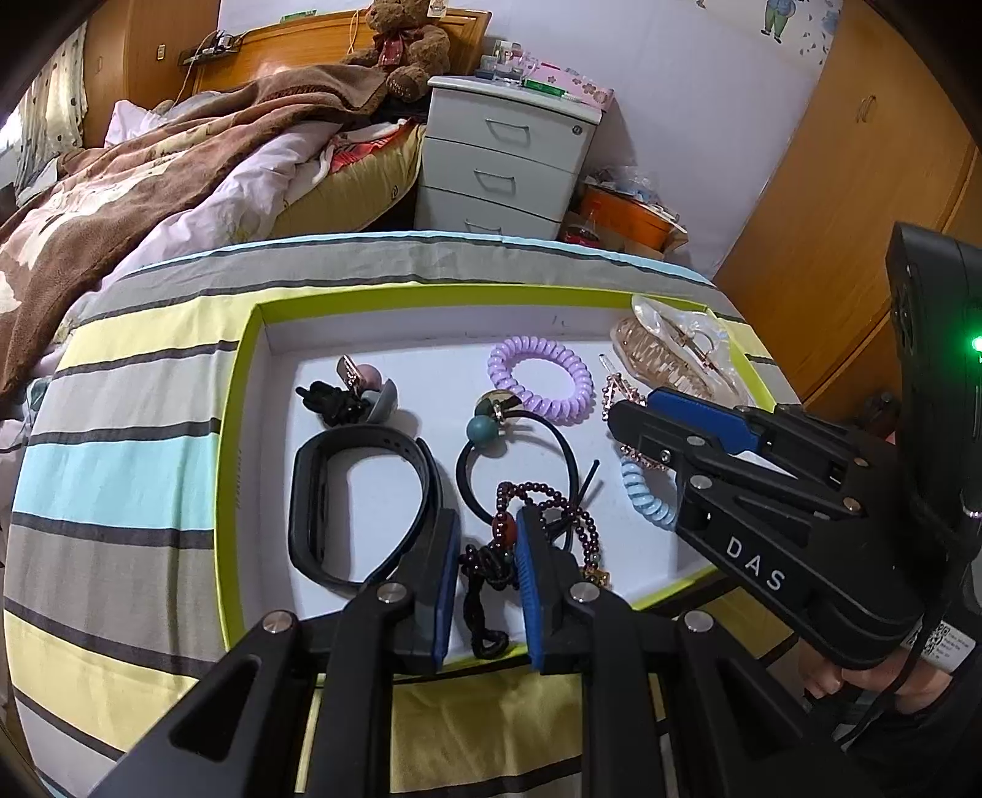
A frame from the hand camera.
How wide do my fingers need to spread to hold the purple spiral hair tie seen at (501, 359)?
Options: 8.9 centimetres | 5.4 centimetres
5.4 centimetres

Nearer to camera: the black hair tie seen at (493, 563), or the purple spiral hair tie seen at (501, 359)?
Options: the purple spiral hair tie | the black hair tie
the black hair tie

